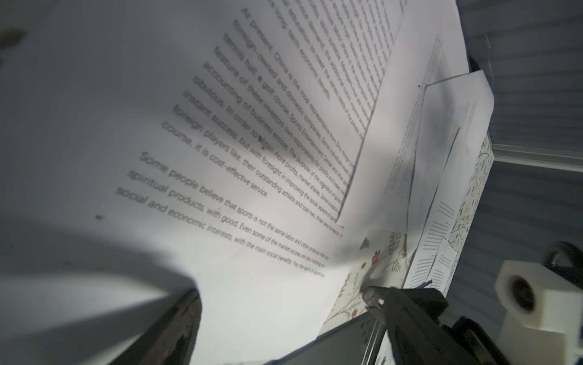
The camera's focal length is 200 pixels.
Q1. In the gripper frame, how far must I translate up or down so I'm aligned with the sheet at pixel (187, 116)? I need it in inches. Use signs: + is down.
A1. -2.9

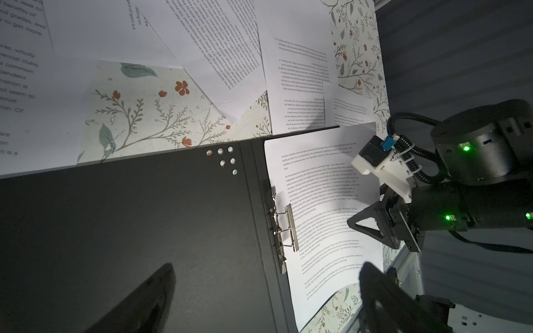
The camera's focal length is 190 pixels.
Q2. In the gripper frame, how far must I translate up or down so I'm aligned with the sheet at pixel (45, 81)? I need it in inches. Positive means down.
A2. -3.0

